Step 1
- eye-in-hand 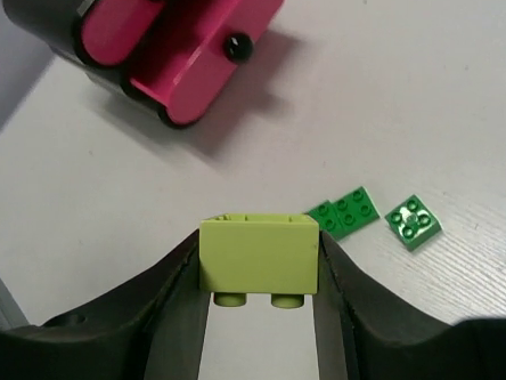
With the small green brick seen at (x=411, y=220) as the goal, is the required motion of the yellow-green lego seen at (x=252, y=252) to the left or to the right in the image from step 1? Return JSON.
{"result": "right"}
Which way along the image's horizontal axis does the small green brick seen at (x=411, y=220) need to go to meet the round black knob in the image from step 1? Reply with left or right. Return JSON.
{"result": "left"}
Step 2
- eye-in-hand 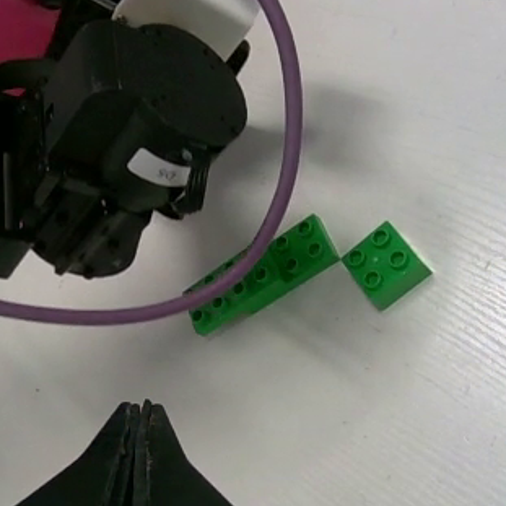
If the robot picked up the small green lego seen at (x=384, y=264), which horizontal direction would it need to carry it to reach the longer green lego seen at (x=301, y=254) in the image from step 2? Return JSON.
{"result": "left"}
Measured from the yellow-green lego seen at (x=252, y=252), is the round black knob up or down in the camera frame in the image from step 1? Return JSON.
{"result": "up"}
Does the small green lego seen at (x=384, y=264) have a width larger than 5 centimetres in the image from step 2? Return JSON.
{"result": false}
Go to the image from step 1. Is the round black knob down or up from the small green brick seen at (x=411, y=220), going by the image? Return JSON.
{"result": "up"}
